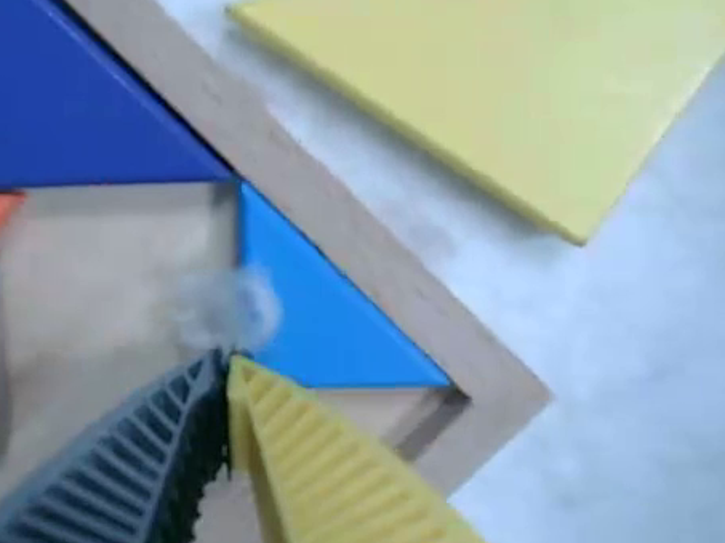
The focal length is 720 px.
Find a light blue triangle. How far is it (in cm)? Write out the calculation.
Position in the image: (316, 303)
Edges: (268, 366), (349, 282)
Size in the image = √((349 − 268)² + (366 − 282)²) = 117 px
Real size ≈ 1.9 cm
Distance = focal length × real size ÷ size in the image = 720 × 1.9 ÷ 117 = 11.7 cm
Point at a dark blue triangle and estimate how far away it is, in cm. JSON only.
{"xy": [20, 95], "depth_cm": 11.1}
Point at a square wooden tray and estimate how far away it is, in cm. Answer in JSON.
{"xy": [141, 23], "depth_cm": 10.9}
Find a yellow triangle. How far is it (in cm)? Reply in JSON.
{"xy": [524, 72], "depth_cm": 11.3}
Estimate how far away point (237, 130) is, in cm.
11.2
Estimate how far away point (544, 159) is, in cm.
11.4
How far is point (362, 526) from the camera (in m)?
0.090
